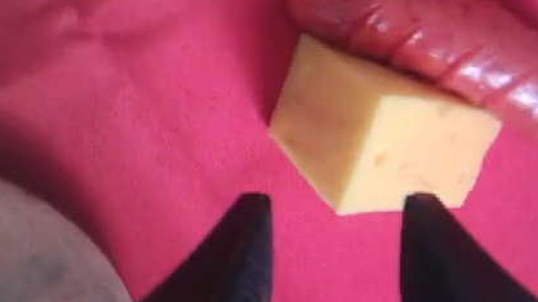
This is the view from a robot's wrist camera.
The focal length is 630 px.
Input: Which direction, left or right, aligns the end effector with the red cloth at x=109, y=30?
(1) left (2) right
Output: 1
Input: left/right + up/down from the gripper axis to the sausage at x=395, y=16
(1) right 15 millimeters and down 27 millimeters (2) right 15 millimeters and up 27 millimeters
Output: 2
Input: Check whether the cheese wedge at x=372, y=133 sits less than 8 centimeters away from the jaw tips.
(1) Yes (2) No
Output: 1
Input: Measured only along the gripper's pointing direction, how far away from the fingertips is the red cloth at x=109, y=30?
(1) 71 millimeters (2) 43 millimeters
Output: 1
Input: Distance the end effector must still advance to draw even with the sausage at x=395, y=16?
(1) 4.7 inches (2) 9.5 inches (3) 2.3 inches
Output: 3
